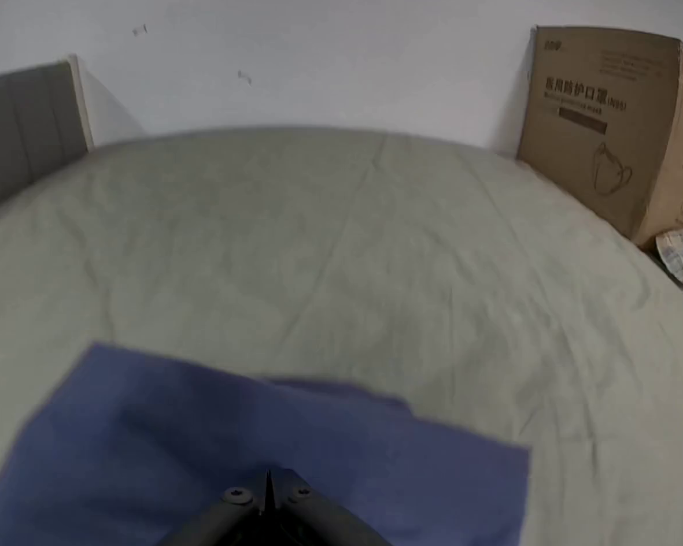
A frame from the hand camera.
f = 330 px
The surface at <513, 539> is at a depth of one hundred ten millimetres.
In the real scene, the surface at <153, 116> and the surface at <513, 539> are separated by one thousand two hundred forty-two millimetres, point to point.
The Euclidean distance from the surface at <170, 184> to the surface at <229, 497> measures four hundred ninety-eight millimetres.
The depth of the surface at <39, 364> is one hundred fifty-six millimetres.
